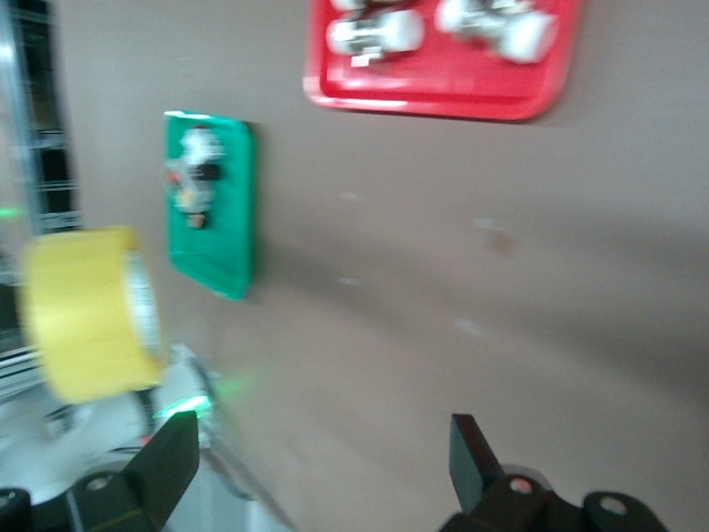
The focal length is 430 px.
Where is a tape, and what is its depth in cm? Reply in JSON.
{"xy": [86, 298], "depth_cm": 25.4}
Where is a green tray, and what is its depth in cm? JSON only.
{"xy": [213, 255], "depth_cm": 88.1}
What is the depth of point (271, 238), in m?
0.760
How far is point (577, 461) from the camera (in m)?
0.480
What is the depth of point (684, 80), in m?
0.358
